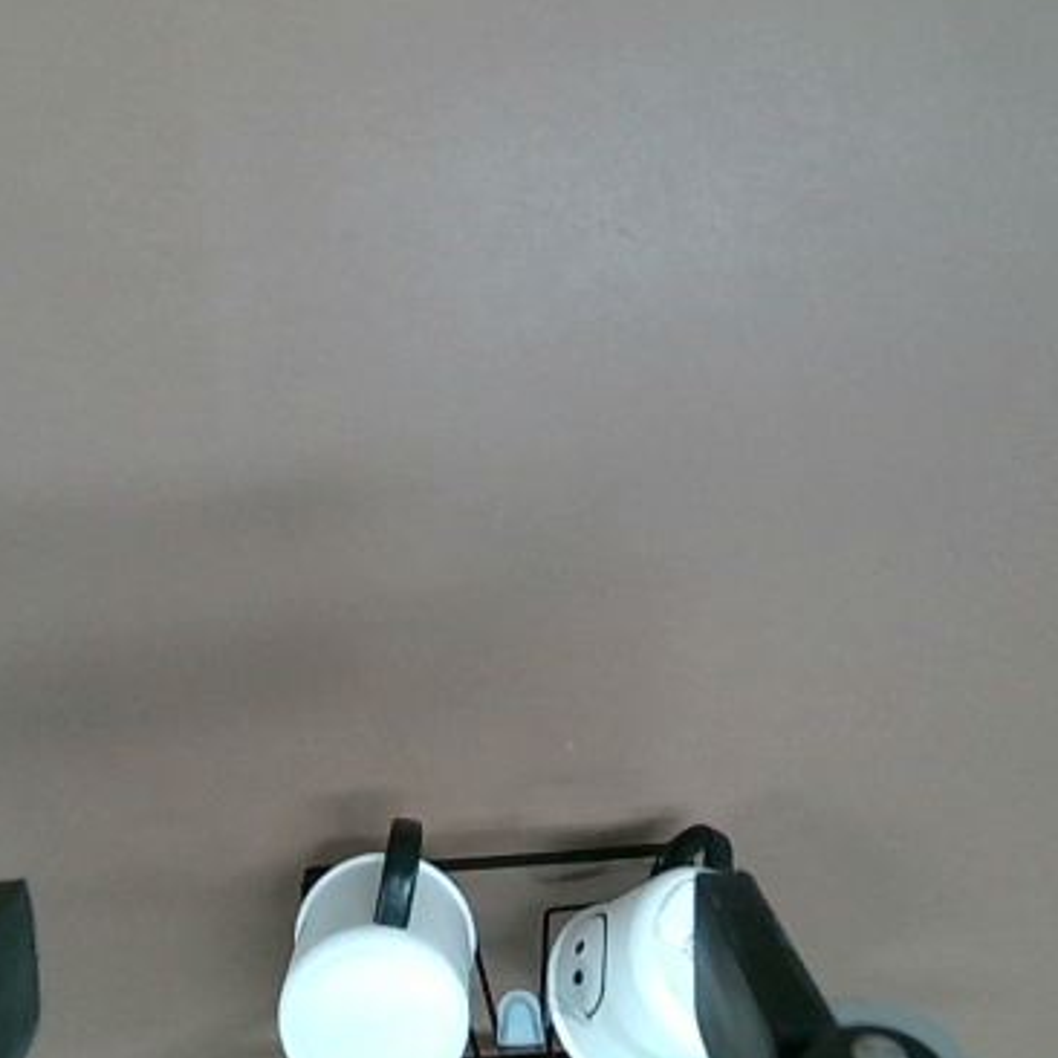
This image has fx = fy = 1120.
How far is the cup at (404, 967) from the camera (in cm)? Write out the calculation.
Actual size ≈ 8.1 cm
Opposite edges: (293, 960), (469, 972)
Size in pixels = √((469 - 293)² + (972 - 960)²) = 176 px
Distance = focal length · actual size / size in pixels = 1120 · 8.1 / 176 = 51.5 cm
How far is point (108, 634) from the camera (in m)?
0.63
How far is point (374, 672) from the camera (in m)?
0.63
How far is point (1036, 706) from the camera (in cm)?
63.3
